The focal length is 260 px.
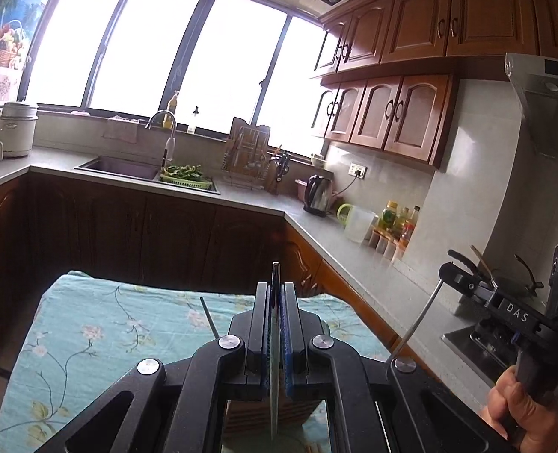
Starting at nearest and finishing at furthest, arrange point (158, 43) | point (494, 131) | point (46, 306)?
1. point (46, 306)
2. point (494, 131)
3. point (158, 43)

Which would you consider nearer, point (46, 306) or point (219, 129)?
point (46, 306)

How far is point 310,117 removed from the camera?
174.3 cm

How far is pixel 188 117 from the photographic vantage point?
5.356ft

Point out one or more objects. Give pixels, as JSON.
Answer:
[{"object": "wide windows", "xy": [169, 55]}]

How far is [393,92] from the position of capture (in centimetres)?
123.0

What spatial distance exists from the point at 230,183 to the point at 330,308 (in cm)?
102.8

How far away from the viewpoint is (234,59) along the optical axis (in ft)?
5.097

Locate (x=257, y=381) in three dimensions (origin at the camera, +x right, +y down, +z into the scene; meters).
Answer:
(-0.006, 0.043, 0.067)

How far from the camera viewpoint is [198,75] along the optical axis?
1.557 m

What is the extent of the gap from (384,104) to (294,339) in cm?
150.4

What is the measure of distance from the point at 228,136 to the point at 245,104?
293mm

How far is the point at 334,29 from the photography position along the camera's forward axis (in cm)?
154.6

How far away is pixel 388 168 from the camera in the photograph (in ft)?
4.753

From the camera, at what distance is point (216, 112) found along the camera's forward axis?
1.644m

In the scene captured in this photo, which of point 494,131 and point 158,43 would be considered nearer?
point 494,131

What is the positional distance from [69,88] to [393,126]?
205.6cm

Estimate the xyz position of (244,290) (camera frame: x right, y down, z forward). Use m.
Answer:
(-0.167, 0.316, 1.310)
